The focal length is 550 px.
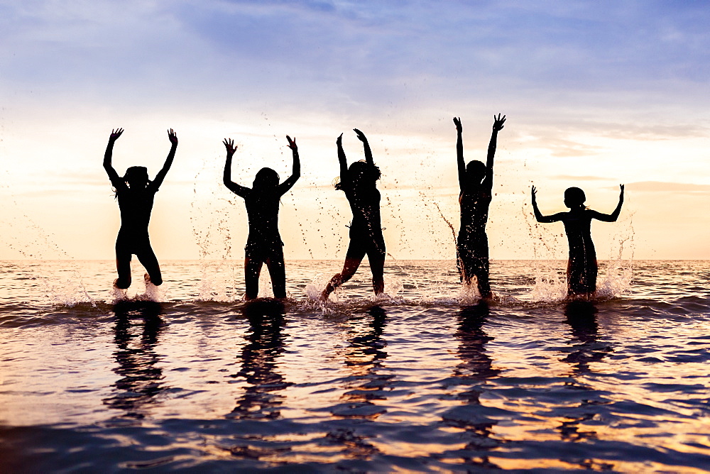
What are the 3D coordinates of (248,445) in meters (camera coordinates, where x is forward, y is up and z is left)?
(3.32, -1.25, 0.64)

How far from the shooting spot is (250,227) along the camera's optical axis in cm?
998

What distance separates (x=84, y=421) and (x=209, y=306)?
696cm

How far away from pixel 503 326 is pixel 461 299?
2.69 metres

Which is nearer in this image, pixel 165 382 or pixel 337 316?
pixel 165 382

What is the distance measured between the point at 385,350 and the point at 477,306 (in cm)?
445

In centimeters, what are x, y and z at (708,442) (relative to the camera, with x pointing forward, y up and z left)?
(343, -127, -219)

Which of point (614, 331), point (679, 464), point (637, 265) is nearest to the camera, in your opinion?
point (679, 464)

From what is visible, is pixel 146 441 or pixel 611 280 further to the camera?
pixel 611 280

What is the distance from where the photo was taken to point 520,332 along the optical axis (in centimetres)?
758

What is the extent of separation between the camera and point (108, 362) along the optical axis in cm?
579

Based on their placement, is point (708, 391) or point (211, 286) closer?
point (708, 391)

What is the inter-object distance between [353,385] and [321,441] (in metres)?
1.30

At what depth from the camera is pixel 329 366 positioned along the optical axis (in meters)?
5.46

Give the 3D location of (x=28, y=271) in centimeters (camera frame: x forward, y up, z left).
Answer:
(2864, -178, 1686)

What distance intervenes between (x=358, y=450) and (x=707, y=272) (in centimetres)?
3484

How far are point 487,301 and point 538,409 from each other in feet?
22.1

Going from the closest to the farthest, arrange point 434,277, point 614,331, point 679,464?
point 679,464, point 614,331, point 434,277

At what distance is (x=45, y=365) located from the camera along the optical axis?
573 centimetres

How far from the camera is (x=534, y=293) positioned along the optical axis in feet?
39.0

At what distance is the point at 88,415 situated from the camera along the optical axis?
12.9 feet

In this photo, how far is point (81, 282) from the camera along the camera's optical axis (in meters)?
17.2

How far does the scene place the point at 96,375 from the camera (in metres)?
5.20
